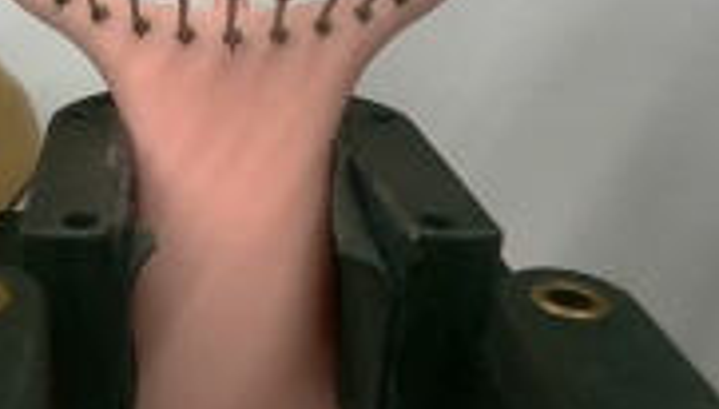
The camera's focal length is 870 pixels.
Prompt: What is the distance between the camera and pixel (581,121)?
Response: I'd say 23.9 cm.

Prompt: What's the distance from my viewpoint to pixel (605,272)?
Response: 20.5 cm.

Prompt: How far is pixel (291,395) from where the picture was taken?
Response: Close to 8.4 cm.

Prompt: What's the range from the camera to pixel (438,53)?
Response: Around 26.5 cm.

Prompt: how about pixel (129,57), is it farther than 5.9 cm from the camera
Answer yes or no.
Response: Yes

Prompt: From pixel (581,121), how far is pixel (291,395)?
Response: About 17.1 cm, straight-line.

